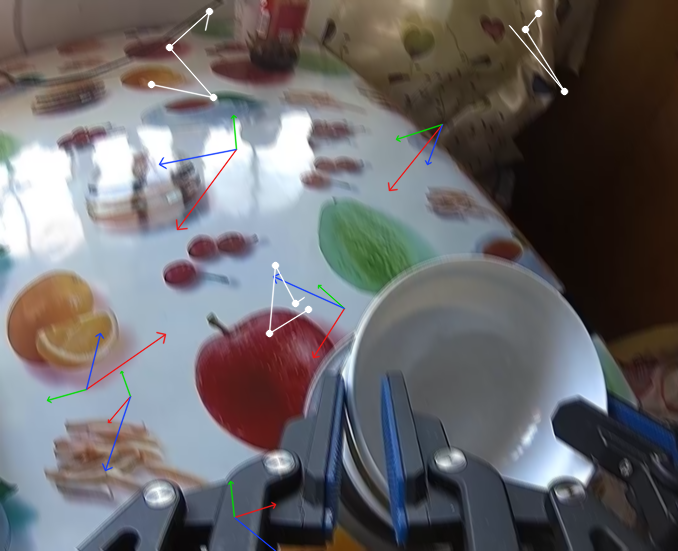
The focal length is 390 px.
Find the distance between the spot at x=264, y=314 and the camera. 232 mm.
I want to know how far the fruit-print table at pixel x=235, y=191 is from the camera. 290 mm.
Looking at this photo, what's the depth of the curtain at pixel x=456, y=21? 535 mm.
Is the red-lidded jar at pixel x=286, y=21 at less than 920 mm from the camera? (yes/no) Yes.
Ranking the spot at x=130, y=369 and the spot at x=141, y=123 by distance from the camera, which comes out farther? The spot at x=141, y=123.
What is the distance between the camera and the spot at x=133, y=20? 463 mm.
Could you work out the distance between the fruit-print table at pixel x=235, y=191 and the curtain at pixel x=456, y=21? 521 mm.
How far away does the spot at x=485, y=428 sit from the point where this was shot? 150 mm.
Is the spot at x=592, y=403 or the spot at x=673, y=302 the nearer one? The spot at x=592, y=403.
